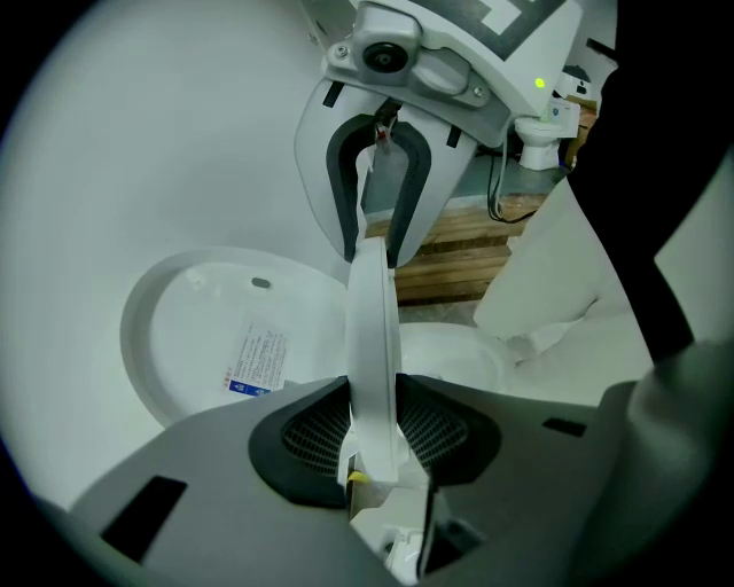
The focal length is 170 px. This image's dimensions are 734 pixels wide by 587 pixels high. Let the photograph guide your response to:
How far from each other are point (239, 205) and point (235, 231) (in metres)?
0.069

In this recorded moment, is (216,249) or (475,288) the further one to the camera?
(475,288)

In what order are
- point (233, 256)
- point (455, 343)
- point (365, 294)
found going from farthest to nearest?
point (455, 343)
point (233, 256)
point (365, 294)

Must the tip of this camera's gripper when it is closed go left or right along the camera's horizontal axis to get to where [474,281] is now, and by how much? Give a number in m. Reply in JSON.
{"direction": "right", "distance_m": 0.639}

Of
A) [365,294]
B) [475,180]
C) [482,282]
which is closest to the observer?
[365,294]

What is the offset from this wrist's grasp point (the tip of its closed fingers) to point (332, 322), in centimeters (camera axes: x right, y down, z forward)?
(-11.5, 3.3, 38.5)

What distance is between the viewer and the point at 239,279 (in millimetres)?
289

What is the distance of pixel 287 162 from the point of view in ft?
1.655

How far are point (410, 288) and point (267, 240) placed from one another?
88.7cm

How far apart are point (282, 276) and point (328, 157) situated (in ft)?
1.095

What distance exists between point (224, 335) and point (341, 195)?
30.9 centimetres

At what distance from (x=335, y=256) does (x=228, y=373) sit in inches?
26.42

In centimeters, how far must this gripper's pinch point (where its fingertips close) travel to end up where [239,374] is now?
28.6

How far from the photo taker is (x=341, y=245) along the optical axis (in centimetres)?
11.2

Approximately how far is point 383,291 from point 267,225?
478 millimetres

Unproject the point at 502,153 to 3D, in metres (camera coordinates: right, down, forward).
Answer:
(1.370, -1.434, 1.208)

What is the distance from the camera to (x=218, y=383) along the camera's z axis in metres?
0.210

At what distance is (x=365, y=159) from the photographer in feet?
5.242

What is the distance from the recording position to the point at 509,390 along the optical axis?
41.7 cm

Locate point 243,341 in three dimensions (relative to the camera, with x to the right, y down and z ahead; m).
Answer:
(-0.231, 0.089, 0.274)

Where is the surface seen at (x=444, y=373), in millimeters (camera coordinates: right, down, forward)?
(324, 344, 671)

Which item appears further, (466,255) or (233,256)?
(466,255)

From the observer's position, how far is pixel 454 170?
8.1cm

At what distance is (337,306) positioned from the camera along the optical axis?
0.505 metres

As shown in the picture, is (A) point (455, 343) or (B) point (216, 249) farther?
(A) point (455, 343)

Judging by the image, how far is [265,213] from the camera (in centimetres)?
42.5

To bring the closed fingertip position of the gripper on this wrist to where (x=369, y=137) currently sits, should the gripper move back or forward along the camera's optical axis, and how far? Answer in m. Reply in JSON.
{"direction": "back", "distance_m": 0.022}
